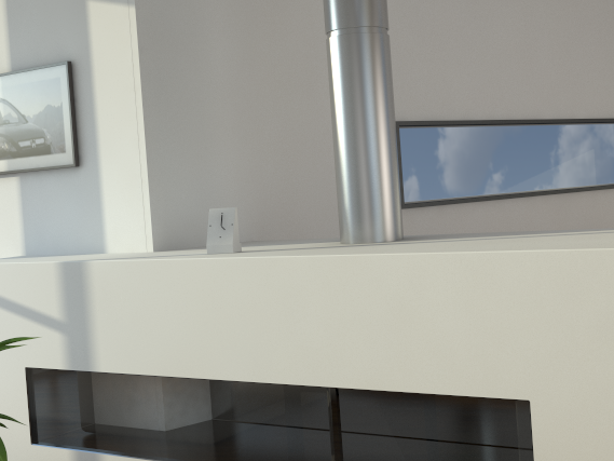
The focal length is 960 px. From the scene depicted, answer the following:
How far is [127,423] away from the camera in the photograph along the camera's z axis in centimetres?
337

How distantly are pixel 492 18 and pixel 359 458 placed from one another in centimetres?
279

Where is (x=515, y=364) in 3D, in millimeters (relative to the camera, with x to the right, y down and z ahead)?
(542, 348, 2468)

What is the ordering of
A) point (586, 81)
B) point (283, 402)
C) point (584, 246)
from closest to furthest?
1. point (584, 246)
2. point (283, 402)
3. point (586, 81)

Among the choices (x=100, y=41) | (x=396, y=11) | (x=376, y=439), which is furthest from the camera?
(x=396, y=11)

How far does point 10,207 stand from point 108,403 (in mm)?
1136

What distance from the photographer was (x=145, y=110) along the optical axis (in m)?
3.63

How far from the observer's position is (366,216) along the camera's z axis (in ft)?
10.5

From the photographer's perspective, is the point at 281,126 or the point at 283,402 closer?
the point at 283,402

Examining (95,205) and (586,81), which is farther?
(586,81)

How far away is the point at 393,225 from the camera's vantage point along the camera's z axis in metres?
3.22

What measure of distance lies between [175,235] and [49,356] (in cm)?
63

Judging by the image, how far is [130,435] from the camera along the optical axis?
3.37 metres

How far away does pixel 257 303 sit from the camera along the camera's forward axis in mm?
2965

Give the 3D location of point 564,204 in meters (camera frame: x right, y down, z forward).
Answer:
(1.41, -0.14, 5.16)

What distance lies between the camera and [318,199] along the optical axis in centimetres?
413

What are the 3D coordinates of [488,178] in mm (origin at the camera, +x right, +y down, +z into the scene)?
(943, -269, 4919)

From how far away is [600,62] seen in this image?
5.38 meters

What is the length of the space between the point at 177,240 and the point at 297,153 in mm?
676

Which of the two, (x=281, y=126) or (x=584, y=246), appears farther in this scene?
(x=281, y=126)

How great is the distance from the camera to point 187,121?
3.74 metres

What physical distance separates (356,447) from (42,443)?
4.64 ft

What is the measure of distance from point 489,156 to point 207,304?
232cm
